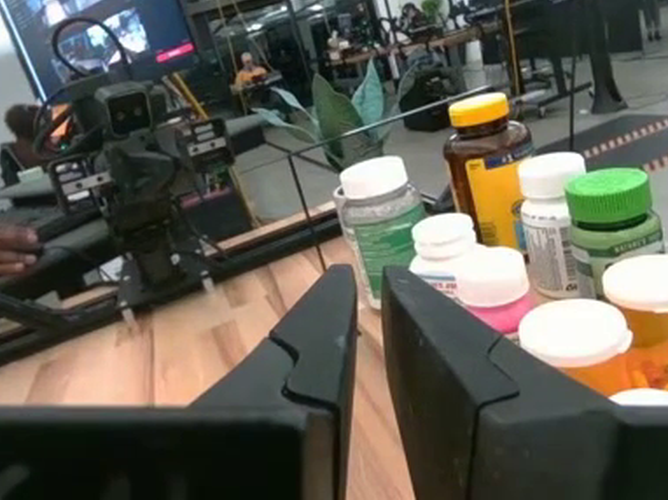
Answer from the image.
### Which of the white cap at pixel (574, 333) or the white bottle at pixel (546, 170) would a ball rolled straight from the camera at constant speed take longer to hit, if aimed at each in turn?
The white bottle

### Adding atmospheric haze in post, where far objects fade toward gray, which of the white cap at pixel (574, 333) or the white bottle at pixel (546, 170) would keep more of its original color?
The white cap

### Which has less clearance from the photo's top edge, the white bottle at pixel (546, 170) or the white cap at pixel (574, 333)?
The white bottle

